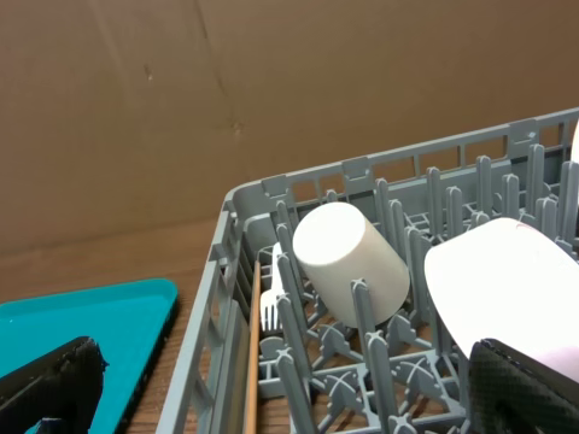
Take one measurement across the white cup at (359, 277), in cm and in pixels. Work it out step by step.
Physical size ≈ 10.2 cm
Opposite edges: (311, 212), (388, 316)
Size in pixels = √((388 - 311)² + (316 - 212)²) = 129 px
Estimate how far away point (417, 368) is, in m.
0.27
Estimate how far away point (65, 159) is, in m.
0.64
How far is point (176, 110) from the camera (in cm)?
58.3
